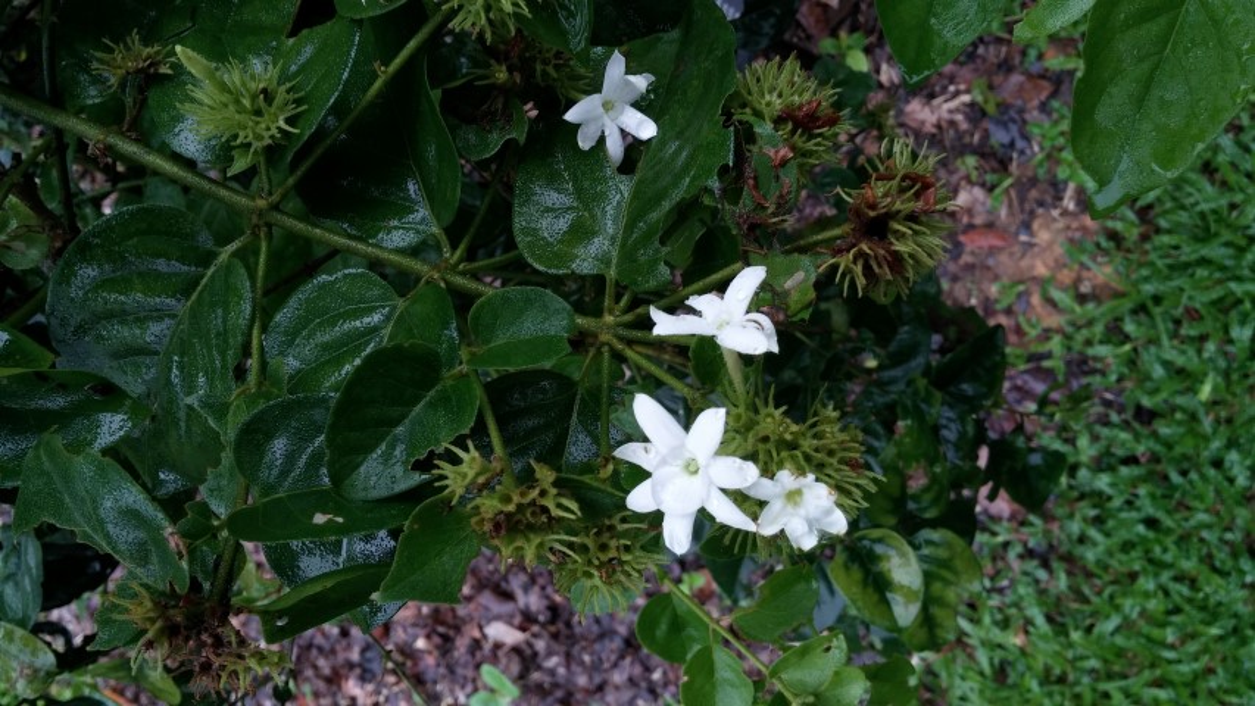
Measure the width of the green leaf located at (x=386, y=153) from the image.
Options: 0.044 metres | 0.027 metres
0.044 metres
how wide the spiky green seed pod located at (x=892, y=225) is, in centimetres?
2.9 centimetres.
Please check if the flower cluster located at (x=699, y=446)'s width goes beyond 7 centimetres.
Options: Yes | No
No
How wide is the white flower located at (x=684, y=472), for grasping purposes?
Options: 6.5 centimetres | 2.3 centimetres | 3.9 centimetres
3.9 centimetres
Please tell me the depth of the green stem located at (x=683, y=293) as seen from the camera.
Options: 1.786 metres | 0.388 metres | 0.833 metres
0.388 metres
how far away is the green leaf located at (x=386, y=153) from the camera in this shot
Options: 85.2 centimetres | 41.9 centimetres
41.9 centimetres
